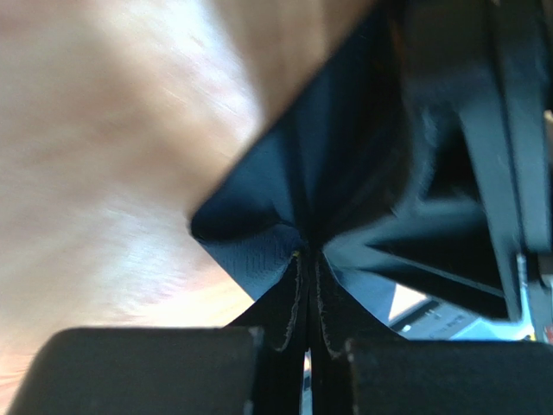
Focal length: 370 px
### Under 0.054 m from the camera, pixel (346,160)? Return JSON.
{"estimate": false}

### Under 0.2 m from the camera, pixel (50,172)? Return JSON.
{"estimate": true}

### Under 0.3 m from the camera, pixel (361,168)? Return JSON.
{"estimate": true}

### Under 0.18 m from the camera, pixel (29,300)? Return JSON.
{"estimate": true}

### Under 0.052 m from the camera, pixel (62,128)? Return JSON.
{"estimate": false}

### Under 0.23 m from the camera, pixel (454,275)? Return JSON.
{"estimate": true}

